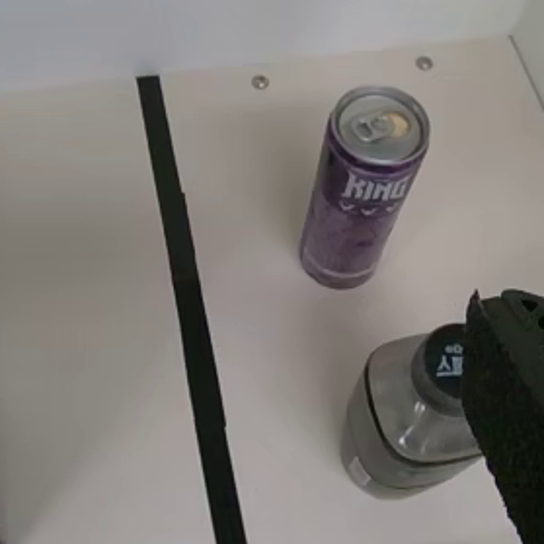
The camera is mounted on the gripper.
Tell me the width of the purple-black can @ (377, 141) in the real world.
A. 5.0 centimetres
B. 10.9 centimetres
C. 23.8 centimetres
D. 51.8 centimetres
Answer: A
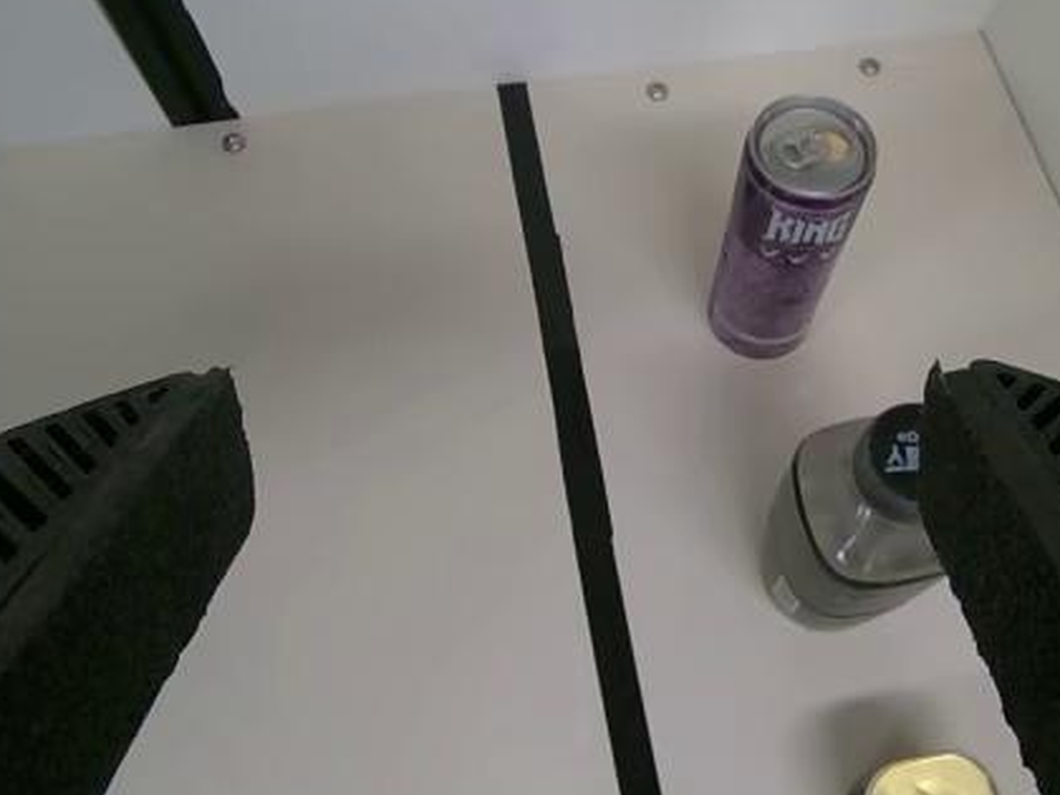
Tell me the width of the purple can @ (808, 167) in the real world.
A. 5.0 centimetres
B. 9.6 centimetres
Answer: A
